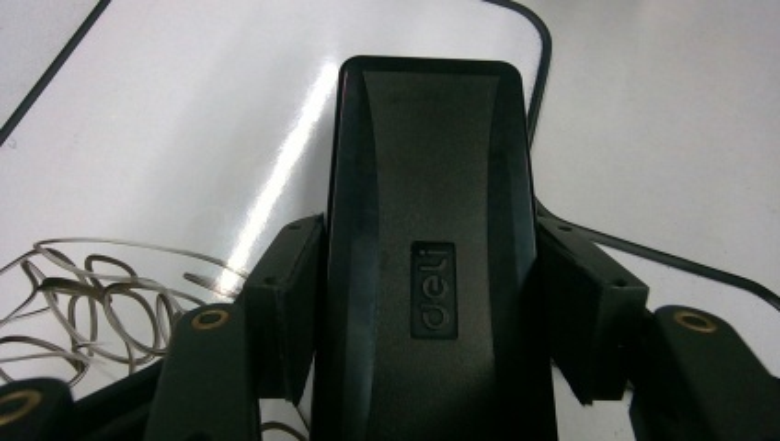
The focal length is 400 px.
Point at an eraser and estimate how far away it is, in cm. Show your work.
Location: (427, 267)
Opposite edges: (330, 248), (534, 248)
Size in pixels = 534 − 330 = 204 px
Actual size ≈ 4.1 cm
Distance from the camera = focal length × actual size / size in pixels = 400 × 4.1 / 204 = 8.0 cm
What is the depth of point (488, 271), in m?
0.078
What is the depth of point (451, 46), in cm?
14.6
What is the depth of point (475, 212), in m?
0.082
